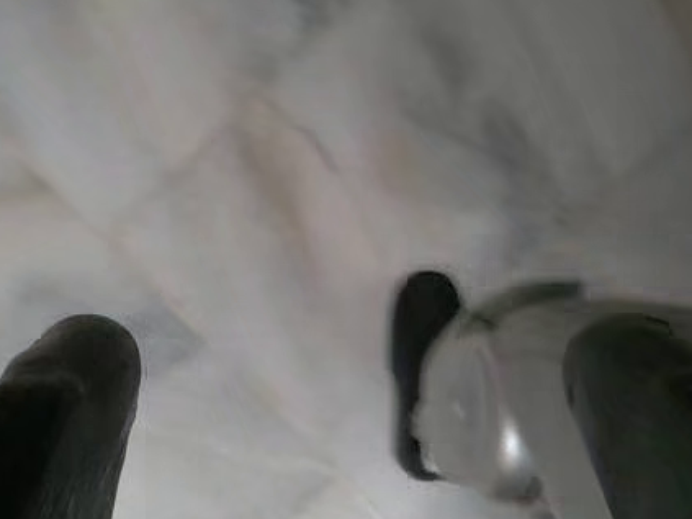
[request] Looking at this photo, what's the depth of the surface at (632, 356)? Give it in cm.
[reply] 9.0 cm
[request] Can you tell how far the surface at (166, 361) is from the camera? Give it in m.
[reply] 0.590 m
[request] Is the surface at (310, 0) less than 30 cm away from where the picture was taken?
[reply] no
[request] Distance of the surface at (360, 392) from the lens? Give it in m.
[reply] 0.601 m
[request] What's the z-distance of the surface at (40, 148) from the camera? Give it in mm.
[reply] 582 mm
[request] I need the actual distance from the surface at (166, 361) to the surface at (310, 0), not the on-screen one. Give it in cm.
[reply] 34.2 cm
